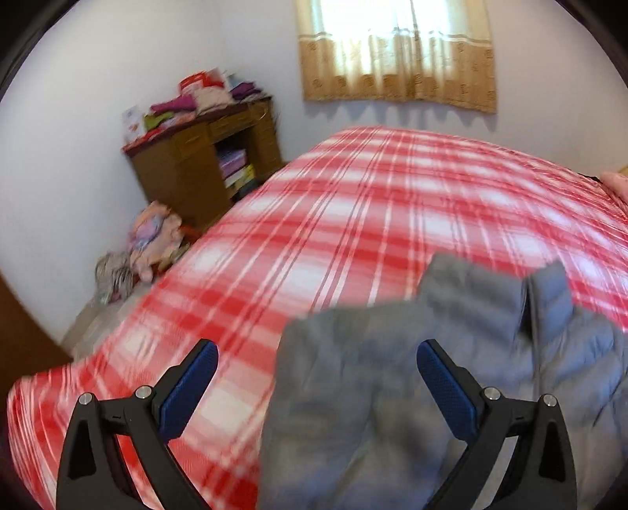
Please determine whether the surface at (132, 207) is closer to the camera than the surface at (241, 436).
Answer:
no
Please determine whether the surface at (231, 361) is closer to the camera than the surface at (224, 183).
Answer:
yes
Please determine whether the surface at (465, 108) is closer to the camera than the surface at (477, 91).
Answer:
no
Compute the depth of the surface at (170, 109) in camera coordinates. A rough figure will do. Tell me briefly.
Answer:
107 centimetres from the camera.
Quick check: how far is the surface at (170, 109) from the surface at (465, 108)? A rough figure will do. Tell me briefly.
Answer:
Looks like 200 centimetres.
